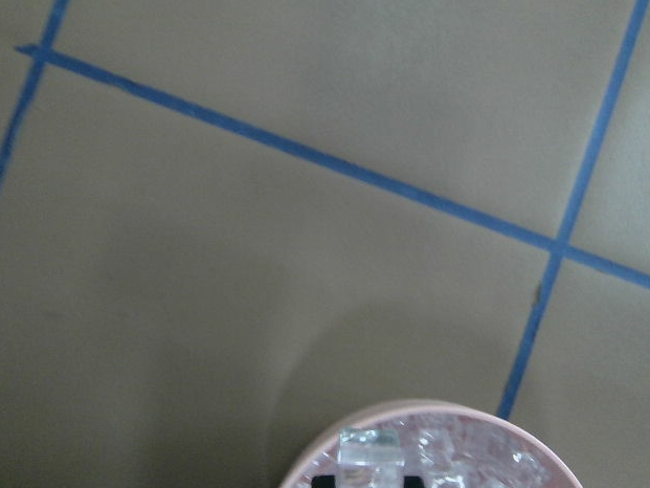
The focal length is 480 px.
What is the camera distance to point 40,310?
35.0 cm

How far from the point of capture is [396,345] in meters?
0.363

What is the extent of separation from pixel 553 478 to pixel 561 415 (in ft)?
0.320

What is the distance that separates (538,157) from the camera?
36.8 centimetres

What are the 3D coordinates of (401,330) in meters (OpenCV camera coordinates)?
(0.057, 0.065, 0.363)

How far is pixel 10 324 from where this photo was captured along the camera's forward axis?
34.9cm

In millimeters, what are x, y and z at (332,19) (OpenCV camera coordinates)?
(5, -167, 360)

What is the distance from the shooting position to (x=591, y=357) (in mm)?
370

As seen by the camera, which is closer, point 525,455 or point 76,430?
point 525,455

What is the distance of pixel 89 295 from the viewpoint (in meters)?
0.352

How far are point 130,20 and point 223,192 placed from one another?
0.142 m

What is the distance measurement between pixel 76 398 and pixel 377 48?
33.9 centimetres

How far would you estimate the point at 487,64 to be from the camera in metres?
0.366

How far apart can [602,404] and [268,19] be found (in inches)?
15.20

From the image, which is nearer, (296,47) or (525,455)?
(525,455)

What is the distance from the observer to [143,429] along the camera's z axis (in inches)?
13.93

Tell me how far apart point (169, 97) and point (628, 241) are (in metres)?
0.364

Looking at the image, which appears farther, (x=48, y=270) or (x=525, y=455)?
(x=48, y=270)

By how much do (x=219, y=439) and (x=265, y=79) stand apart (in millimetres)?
268

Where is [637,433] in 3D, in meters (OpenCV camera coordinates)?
(0.242, 0.146, 0.372)

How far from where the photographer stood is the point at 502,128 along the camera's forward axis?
0.367 metres
